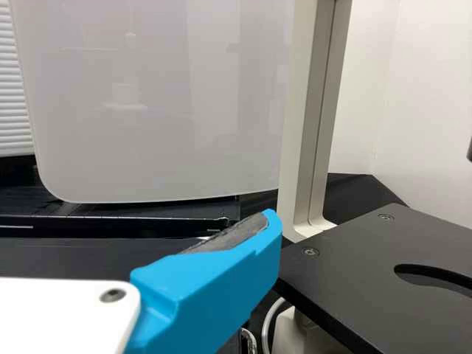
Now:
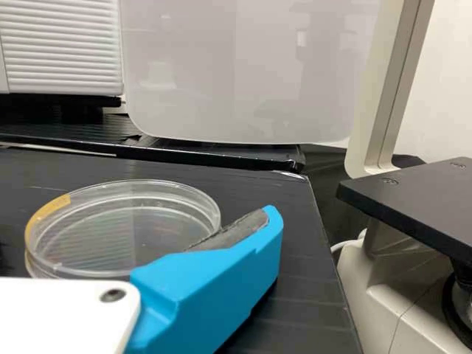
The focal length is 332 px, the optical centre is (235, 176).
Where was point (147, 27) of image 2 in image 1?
[51, 93]
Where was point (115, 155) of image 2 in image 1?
[32, 227]
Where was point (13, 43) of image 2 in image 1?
out of view
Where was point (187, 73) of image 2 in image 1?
[104, 135]
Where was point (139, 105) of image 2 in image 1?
[51, 173]
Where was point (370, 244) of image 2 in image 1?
[301, 318]
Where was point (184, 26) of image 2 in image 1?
[93, 89]
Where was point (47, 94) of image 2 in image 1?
out of view
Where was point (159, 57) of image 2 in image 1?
[69, 122]
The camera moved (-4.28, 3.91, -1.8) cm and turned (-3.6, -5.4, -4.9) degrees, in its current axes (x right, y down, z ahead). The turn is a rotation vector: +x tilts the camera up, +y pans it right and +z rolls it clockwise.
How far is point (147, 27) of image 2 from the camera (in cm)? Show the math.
Same point in image 1: (51, 93)
Lens distortion: small
With the camera's turn undone = (51, 93) rotated by (3.6, 5.4, 4.9) degrees = (95, 61)
Disparity in x = 95 − 147 = -52 px
Pixels from centre = 95 − 235 = -140 px
Depth = (focal length × move right − pixels from centre × move ahead) / disparity = (332 × (-4.28) − (-140) × (-1.8)) / (-52) = (-1420.96 − 252) / (-52) = -1672.96 / (-52) = 32.2 cm
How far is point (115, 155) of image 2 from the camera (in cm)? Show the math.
Same point in image 1: (32, 227)
Lens distortion: small
With the camera's turn undone = (32, 227) rotated by (3.6, 5.4, 4.9) degrees = (71, 189)
Disparity in x = 71 − 115 = -44 px
Pixels from centre = 71 − 235 = -164 px
Depth = (focal length × move right − pixels from centre × move ahead) / disparity = (332 × (-4.28) − (-164) × (-1.8)) / (-44) = (-1420.96 − 295.2) / (-44) = -1716.16 / (-44) = 39.0 cm
